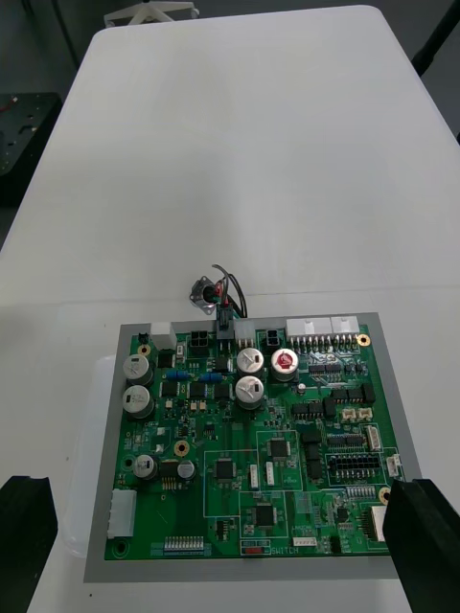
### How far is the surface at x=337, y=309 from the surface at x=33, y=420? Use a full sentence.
The real-world distance between the surface at x=337, y=309 and the surface at x=33, y=420 is approximately 0.361 m.

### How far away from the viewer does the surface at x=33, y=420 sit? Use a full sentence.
Along the camera's viewing axis, the surface at x=33, y=420 is 0.397 m out.

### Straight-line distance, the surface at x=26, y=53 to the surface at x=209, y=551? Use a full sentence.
Measured in 3D, the distance from the surface at x=26, y=53 to the surface at x=209, y=551 is 3.461 m.

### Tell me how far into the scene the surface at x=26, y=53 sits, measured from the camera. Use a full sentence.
From where the picture was taken, the surface at x=26, y=53 is about 2.677 m away.

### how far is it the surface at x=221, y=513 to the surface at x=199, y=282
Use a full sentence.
In the real scene, the surface at x=221, y=513 and the surface at x=199, y=282 are separated by 0.244 m, point to point.

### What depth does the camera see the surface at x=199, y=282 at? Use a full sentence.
The surface at x=199, y=282 lies at roughly 0.409 m from the camera.

